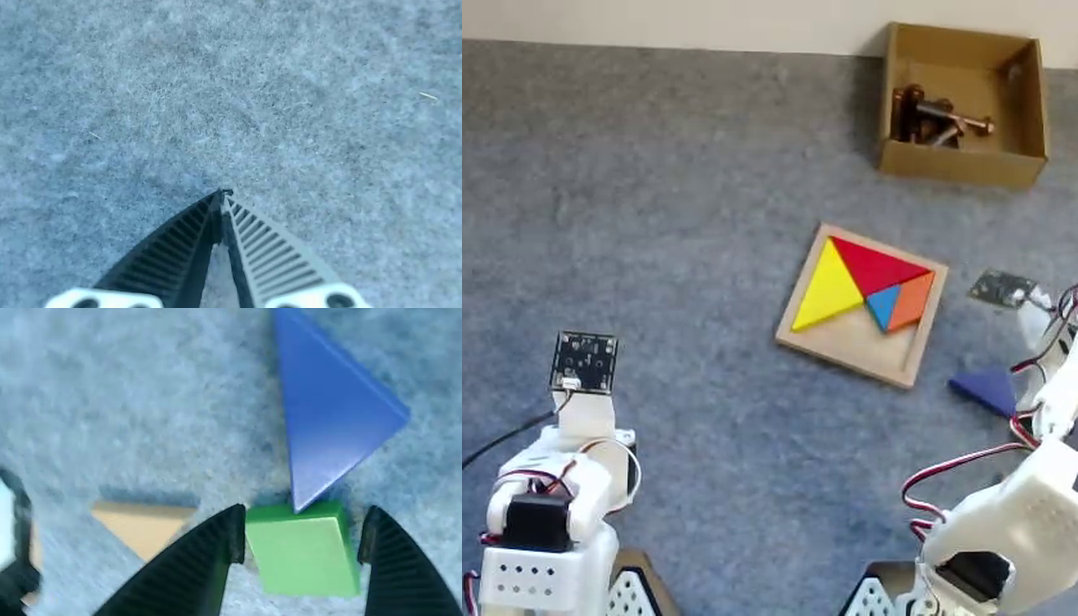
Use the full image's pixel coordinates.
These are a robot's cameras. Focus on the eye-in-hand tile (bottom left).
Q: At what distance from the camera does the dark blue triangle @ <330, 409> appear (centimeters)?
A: about 10.2 centimeters
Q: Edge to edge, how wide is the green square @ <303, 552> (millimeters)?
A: about 35 millimeters
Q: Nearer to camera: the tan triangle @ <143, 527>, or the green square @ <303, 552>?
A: the green square
